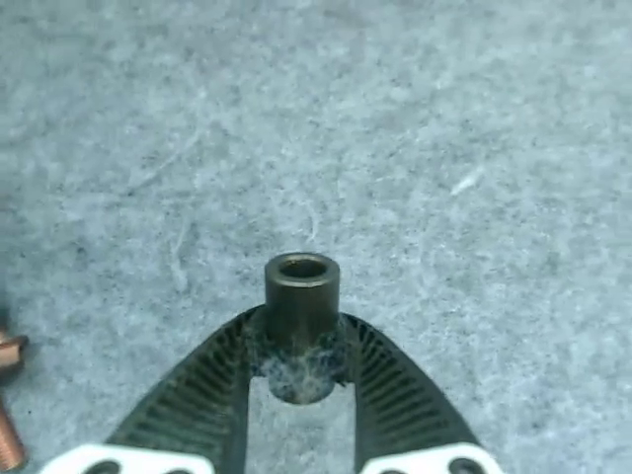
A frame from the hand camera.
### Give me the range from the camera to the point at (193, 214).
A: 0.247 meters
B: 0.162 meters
B

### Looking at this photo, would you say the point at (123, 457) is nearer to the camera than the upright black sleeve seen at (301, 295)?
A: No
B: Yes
B

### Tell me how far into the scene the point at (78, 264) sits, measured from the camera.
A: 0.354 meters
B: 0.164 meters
B

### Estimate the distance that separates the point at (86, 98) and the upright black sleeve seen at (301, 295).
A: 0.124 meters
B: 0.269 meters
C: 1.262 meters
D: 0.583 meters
A

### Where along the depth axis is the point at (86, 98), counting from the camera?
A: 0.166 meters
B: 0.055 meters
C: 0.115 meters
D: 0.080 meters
A

